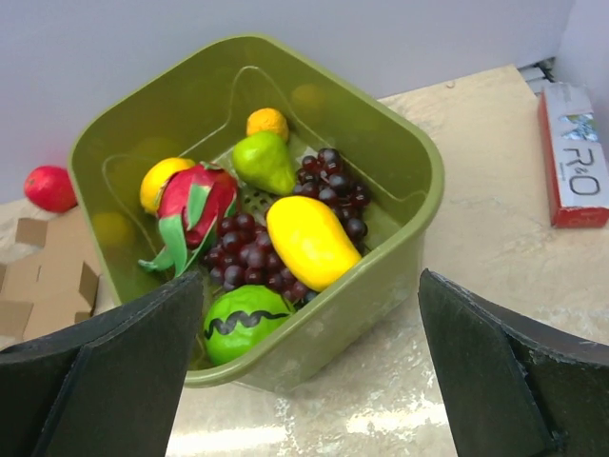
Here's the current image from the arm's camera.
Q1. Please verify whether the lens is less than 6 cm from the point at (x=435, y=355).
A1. No

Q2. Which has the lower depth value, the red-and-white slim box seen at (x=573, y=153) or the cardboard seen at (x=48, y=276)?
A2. red-and-white slim box

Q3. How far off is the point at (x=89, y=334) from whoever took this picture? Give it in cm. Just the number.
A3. 8.4

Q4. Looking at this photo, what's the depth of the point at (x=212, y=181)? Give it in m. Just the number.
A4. 0.423

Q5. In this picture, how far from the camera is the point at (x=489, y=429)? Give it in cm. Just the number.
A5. 9.0

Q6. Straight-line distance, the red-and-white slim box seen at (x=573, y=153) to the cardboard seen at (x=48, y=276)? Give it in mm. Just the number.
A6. 717

